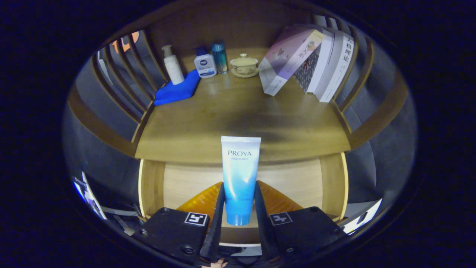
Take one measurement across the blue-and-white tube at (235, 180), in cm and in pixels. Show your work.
Actual size ≈ 3.6 cm
Edge pixels: (222, 180), (256, 182)
Size in the image = sqrt((256 - 222)^2 + (182 - 180)^2) = 34 px
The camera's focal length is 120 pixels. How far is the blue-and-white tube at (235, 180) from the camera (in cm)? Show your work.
Depth = focal length * actual size / size in the image = 120 * 3.6 / 34 = 12.7 cm
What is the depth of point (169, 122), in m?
0.258
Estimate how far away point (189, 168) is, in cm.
31.3
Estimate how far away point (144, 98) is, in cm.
25.0
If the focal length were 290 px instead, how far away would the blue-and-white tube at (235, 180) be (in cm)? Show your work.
Depth = focal length * actual size / size in the image = 290 * 3.6 / 34 = 30.7 cm
